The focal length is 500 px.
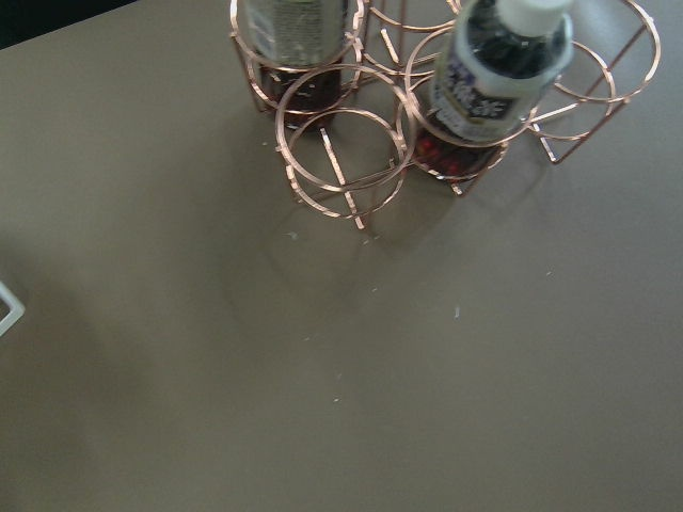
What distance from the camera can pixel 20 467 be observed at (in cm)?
37.4

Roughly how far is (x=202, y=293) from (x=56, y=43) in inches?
10.49

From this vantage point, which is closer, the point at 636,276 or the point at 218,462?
the point at 218,462

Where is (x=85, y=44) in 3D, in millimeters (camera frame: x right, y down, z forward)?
(-229, -192, 442)

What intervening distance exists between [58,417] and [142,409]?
6.5cm

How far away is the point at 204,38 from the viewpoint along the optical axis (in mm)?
445

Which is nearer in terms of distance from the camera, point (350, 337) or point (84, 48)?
point (350, 337)

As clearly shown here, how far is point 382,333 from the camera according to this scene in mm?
398

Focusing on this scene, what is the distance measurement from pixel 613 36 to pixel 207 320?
440mm

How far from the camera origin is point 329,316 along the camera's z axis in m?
0.40

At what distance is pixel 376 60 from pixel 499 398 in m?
0.31

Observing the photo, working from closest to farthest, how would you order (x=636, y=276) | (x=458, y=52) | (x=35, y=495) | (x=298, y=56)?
(x=458, y=52) → (x=298, y=56) → (x=35, y=495) → (x=636, y=276)

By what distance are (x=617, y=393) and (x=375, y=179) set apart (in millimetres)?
259

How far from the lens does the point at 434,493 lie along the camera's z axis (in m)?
0.38

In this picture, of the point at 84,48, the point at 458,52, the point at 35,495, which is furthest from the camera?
the point at 84,48

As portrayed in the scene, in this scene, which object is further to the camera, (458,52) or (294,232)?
(294,232)

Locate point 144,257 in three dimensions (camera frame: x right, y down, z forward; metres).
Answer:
(-0.162, -0.001, 0.407)

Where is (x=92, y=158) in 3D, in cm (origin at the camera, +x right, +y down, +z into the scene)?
(-21.3, -8.6, 42.3)

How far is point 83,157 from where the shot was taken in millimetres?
423

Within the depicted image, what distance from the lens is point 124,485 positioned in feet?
1.22

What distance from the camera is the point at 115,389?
0.39 metres

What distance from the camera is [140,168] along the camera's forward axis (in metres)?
0.42

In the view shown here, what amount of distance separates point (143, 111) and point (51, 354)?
0.707ft
